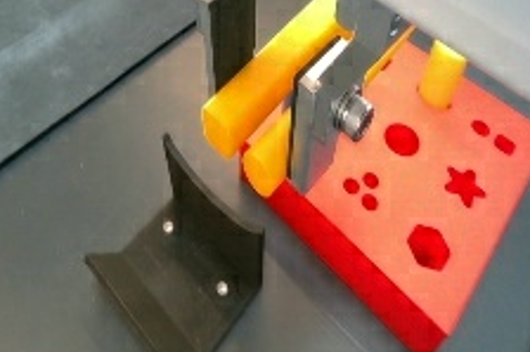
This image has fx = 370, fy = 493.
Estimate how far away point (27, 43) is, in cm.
42.7
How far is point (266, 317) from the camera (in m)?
0.338
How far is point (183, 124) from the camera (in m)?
0.450
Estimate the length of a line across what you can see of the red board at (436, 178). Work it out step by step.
Actual size ≈ 23.5 cm
Edge pixels: (346, 280), (503, 103)
Size in pixels = √((503 - 346)² + (280 - 103)²) = 237 px
